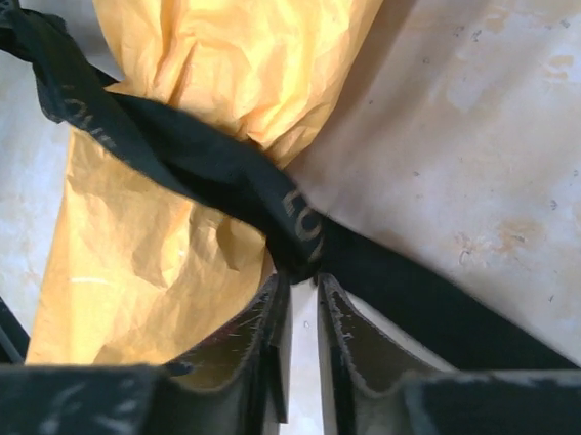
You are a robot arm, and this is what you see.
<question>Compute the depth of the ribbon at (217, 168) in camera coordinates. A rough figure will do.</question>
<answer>About 149 millimeters</answer>
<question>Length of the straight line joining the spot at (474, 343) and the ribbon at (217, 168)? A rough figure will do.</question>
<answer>About 105 millimeters</answer>
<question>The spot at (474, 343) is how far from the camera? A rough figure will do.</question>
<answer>About 147 millimeters</answer>
